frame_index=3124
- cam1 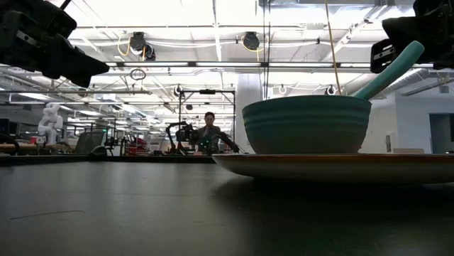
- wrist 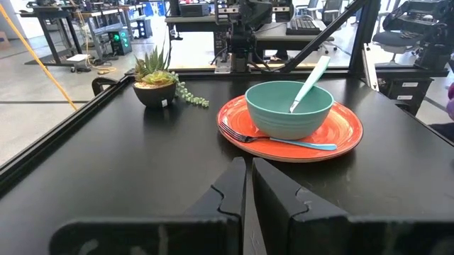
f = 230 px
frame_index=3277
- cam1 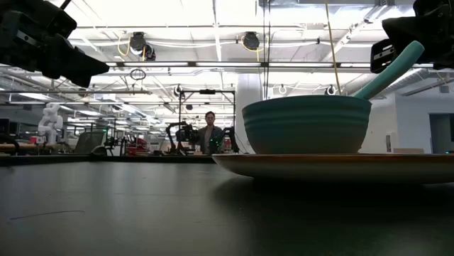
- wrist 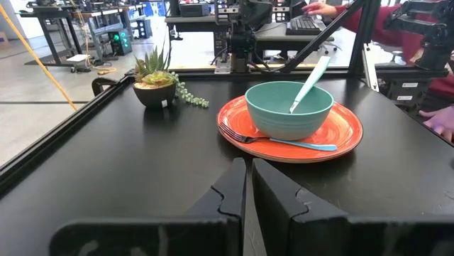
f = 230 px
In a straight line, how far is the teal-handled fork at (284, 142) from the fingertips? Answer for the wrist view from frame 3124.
About 30.7 cm.
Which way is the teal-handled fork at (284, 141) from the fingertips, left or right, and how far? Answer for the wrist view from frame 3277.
Right by 8.7 cm.
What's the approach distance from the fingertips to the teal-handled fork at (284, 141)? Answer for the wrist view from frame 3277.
About 27.7 cm.
